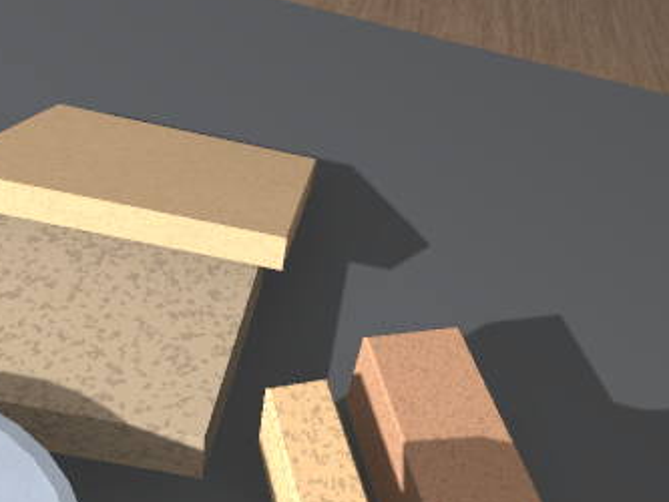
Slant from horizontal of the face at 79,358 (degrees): 0
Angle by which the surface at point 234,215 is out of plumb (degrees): 72
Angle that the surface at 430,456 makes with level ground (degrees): 0
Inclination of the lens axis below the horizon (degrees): 42
